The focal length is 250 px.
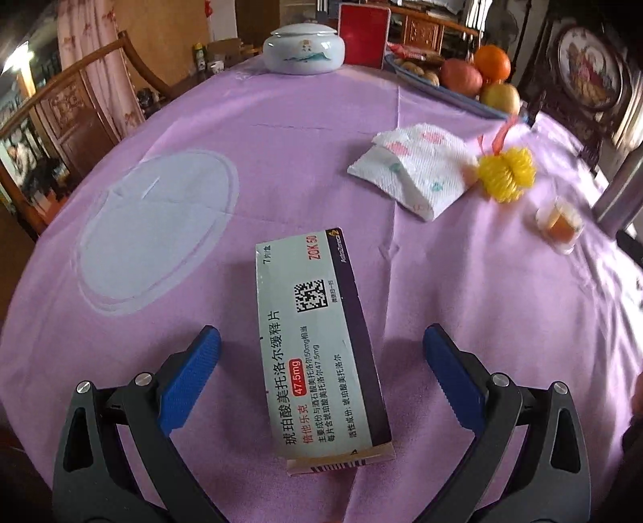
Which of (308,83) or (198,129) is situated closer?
(198,129)

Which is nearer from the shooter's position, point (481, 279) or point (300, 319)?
point (300, 319)

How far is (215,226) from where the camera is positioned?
0.497ft

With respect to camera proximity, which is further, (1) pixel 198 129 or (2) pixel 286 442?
(1) pixel 198 129

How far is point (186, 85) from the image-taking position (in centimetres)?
134.0

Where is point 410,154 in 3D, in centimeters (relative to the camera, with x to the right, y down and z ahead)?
(6.8, -8.0, 17.1)

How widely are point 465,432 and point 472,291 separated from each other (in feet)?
0.28

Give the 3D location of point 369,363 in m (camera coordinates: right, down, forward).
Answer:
(0.018, 0.040, 0.086)

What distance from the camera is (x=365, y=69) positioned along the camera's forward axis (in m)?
0.37

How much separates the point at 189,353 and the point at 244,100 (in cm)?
30.3

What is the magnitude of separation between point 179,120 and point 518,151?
36.1 cm

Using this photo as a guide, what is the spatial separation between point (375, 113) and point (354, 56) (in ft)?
0.87

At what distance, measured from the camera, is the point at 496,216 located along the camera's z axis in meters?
0.17

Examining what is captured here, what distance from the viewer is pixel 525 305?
12.5 cm

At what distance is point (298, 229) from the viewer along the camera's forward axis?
15.2 cm

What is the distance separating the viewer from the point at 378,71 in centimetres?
36.5

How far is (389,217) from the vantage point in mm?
160
